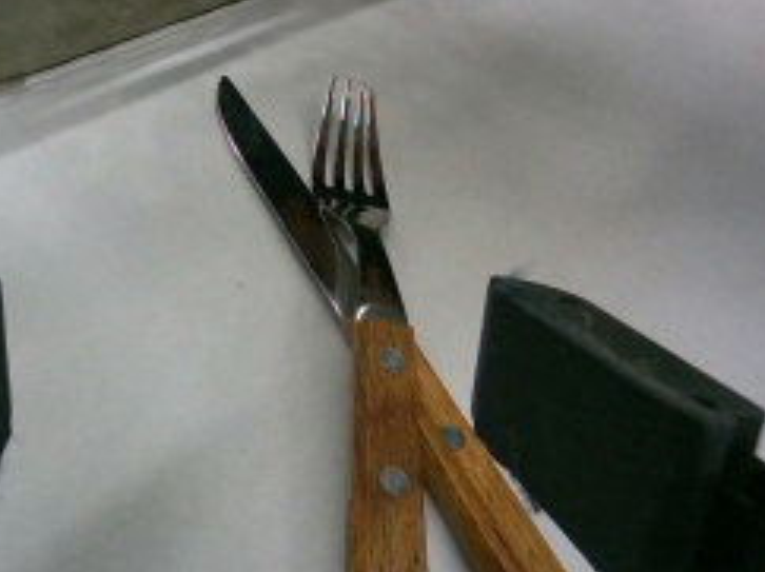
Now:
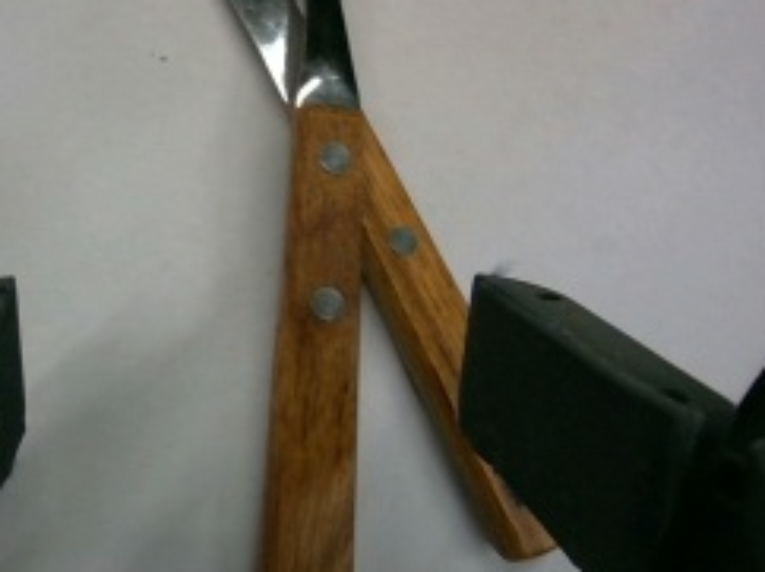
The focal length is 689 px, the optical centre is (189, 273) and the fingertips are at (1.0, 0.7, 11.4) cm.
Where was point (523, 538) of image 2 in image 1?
out of view
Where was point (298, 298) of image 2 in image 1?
[368, 474]
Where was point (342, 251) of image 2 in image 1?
[404, 437]
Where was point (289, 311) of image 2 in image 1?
[360, 485]
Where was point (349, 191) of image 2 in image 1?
[405, 387]
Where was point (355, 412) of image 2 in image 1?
out of view
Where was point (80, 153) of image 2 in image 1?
[171, 351]
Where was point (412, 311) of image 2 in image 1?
[468, 499]
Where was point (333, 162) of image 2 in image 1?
[391, 363]
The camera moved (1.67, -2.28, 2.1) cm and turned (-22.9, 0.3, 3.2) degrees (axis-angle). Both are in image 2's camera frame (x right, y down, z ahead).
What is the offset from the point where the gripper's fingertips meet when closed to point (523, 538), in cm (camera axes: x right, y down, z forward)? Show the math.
In image 1: out of view, so can't triangulate
Depth ≈ 12.1 cm
Right of the camera = (x - centre x) × depth / focal length = (523 - 189) × 12.1 / 689 = 5.9 cm
Down from the camera = (y - centre y) × depth / focal length = (538 - 273) × 12.1 / 689 = 4.7 cm
Offset = (right, down, depth) - fingertips = (5.9, 4.7, 12.1) - (1.0, 0.7, 11.4) = (4.9, 4.0, 0.7) cm
Is that point where the fingertips would close? no
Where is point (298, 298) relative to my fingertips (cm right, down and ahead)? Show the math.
In image 1: (368, 474)
Lens distortion: small
With the camera's turn undone = (368, 474) rotated by (22.9, -0.3, -3.2) degrees = (362, 183)
Parallax in y = 183 - 298 = -115 px
Pixels from centre = 183 - 273 = -90 px
Depth = (focal length × move down - pixels from centre × move ahead) / parallax = (689 × (-2.28) - (-90) × 2.1) / (-115) = (-1570.92 - (-189)) / (-115) = -1381.92 / (-115) = 12.0 cm
Right of the camera = (x - centre x) × depth / focal length = (298 - 189) × 12.0 / 689 = 1.9 cm
Down from the camera = (y - centre y) × depth / focal length = (298 - 273) × 12.0 / 689 = 0.4 cm
Offset = (right, down, depth) - fingertips = (1.9, 0.4, 12.0) - (1.0, 0.7, 11.4) = (0.9, -0.3, 0.6) cm
Is that point where the fingertips would close? maybe
